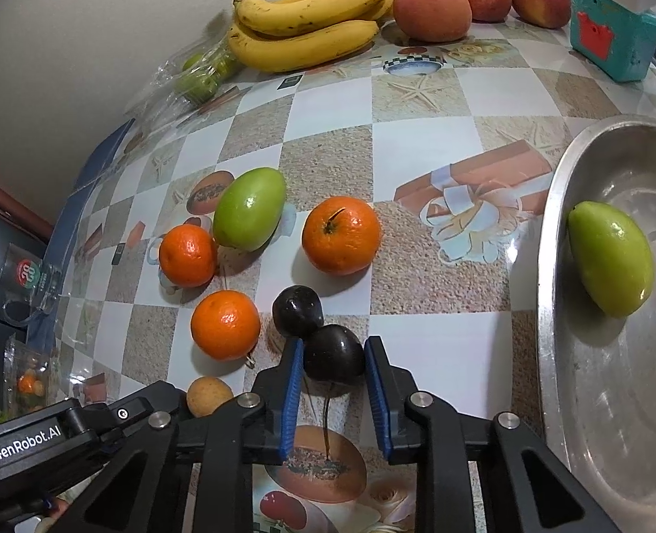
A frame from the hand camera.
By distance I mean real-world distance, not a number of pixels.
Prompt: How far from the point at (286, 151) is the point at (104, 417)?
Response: About 19.6 cm, straight-line.

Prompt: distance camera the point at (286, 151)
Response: It's roughly 19.7 cm from the lens.

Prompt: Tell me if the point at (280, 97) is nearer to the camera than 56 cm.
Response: Yes.

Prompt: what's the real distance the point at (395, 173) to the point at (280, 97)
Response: About 14.7 cm, straight-line.

